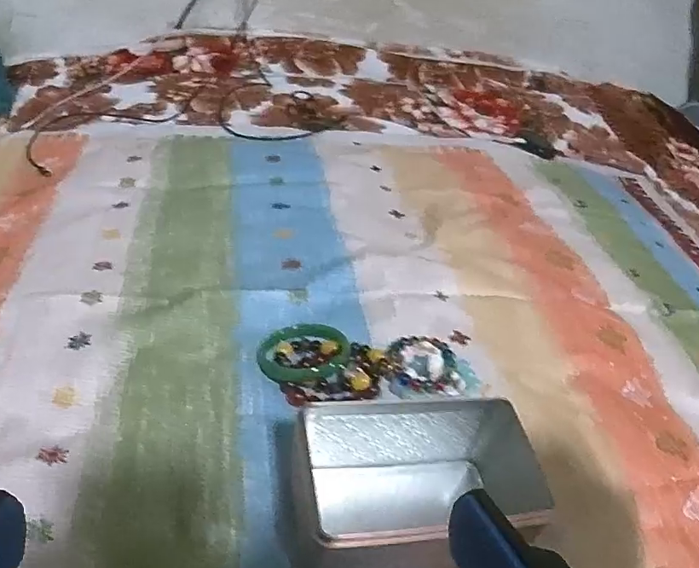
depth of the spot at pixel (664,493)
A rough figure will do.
The spot at pixel (664,493) sits about 36 cm away.
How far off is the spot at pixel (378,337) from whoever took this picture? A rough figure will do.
I'd estimate 46 cm.
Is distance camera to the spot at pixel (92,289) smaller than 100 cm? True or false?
True.
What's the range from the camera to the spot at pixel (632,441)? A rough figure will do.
It's about 41 cm away.
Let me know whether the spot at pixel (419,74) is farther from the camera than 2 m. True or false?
False.
